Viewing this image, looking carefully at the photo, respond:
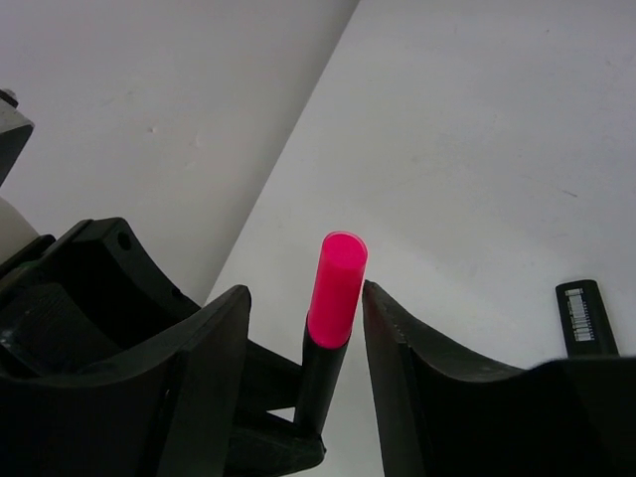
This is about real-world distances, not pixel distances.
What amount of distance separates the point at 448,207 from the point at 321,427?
0.796 ft

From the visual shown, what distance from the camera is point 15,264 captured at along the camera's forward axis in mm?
129

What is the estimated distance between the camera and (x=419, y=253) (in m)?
0.357

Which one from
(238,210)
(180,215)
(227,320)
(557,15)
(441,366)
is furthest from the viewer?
(238,210)

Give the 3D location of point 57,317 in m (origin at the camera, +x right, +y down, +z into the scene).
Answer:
(-0.076, 0.022, 0.113)

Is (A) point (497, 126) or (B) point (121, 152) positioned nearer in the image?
(A) point (497, 126)

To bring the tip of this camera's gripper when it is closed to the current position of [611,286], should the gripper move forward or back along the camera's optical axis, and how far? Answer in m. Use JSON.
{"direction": "forward", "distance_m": 0.093}

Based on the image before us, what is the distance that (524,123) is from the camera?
314 millimetres

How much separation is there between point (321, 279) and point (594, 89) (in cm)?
27.7

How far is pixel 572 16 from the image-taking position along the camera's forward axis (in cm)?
30.7

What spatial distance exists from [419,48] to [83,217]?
0.486 m

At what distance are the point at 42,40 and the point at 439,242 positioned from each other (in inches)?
19.05

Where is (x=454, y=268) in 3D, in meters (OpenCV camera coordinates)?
(0.112, 0.023, 0.327)

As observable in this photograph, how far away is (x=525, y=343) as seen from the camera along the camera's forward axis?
0.888ft

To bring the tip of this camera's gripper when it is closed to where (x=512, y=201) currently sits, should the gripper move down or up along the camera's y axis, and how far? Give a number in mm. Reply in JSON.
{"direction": "up", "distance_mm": 50}

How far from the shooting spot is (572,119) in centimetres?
28.6

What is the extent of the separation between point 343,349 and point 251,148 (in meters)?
0.514

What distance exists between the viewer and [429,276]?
13.49 inches

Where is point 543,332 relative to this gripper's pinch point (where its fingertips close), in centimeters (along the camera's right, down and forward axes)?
(15.7, 4.3, 11.5)

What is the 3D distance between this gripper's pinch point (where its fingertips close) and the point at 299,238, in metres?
0.352

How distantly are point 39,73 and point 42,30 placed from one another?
4.6 cm

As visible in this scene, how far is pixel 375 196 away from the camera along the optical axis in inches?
16.49

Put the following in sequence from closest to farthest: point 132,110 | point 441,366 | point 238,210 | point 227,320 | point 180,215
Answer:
point 441,366
point 227,320
point 132,110
point 180,215
point 238,210

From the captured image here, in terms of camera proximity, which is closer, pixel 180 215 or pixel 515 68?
pixel 515 68

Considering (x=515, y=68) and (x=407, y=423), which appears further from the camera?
(x=515, y=68)

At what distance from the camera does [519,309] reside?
0.919 ft

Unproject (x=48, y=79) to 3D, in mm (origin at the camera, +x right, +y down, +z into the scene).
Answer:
(-318, -189, 455)
